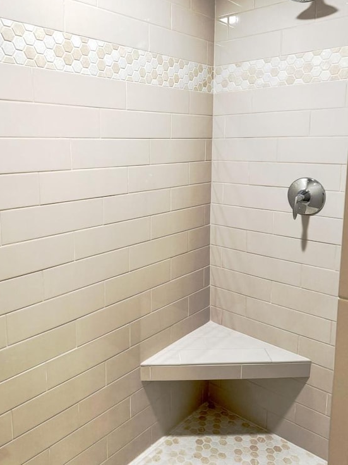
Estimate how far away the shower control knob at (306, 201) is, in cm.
158.7
